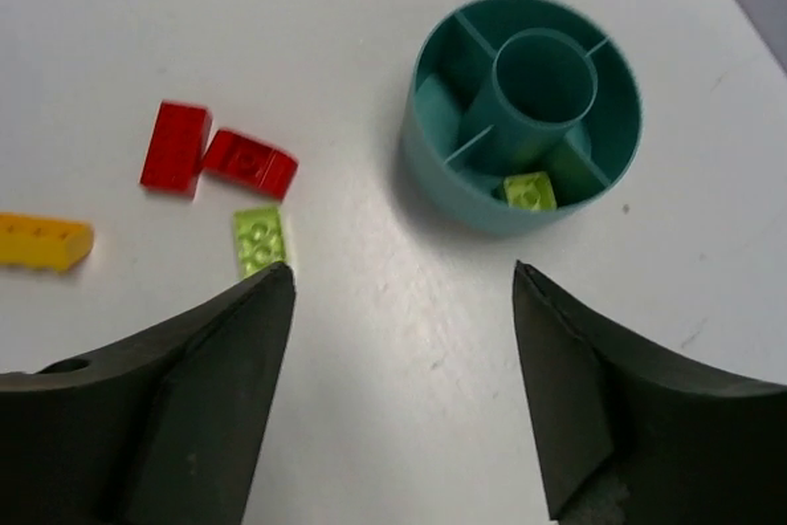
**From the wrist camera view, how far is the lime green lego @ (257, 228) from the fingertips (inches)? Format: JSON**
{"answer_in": 9.0}

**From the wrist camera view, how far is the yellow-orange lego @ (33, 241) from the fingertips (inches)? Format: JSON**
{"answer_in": 11.3}

